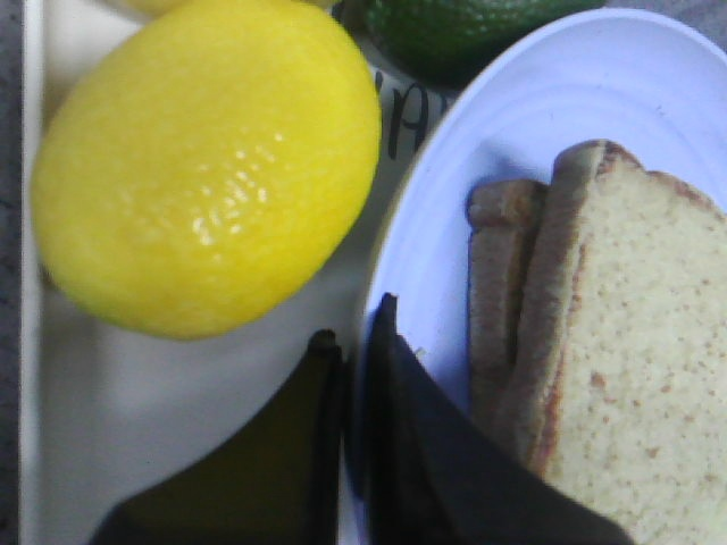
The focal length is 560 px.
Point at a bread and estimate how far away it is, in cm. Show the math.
Position in the image: (503, 209)
Edges: (470, 397), (510, 181)
Span in the image = √((510 - 470)² + (397 - 181)²) = 220 px
True span ≈ 6.9 cm
Distance = focal length · true span / span in the image = 560 · 6.9 / 220 = 17.6 cm
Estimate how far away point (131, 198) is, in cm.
9.4
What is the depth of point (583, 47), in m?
0.175
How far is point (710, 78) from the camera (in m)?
0.203
